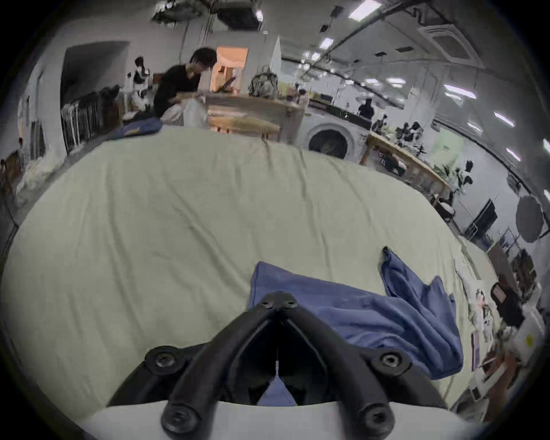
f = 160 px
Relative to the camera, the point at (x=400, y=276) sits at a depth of 273 mm.
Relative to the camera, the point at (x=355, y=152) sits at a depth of 1253 mm.
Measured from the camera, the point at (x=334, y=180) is 542 mm away.
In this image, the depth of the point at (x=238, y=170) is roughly 442 mm.
